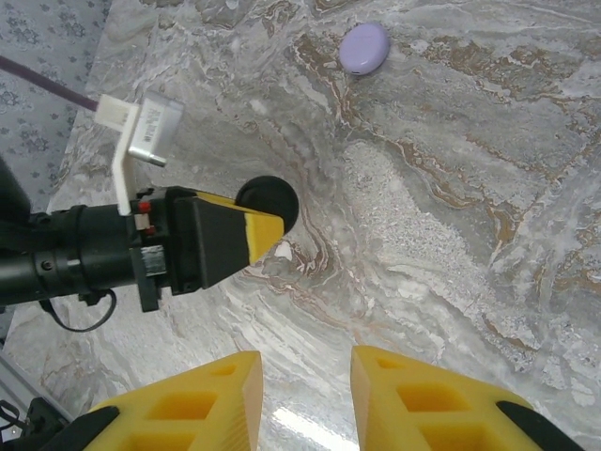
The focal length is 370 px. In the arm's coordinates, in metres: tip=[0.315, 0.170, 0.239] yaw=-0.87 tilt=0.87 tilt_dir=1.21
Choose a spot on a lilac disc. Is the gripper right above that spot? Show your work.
Lilac disc: pixel (363, 47)
Where the gripper would land: (453, 343)
Offset right in the picture ≈ -0.042 m
Offset up in the picture ≈ 0.272 m
Picture right, in the arm's axes = (cos(yaw), sin(yaw)) = (cos(-0.87), sin(-0.87)) = (0.645, -0.764)
Picture up, in the arm's axes = (-sin(yaw), cos(yaw)) = (0.764, 0.645)
Move = offset right × picture right + offset up × picture up = -0.042 × (0.645, -0.764) + 0.272 × (0.764, 0.645) = (0.181, 0.208) m
Goal = tip + move = (0.315, 0.170) + (0.181, 0.208) = (0.496, 0.378) m
Distance to move = √(0.181² + 0.208²) = 0.276 m
Lined up (within 0.02 m)? 0.276 ≥ 0.02, so no
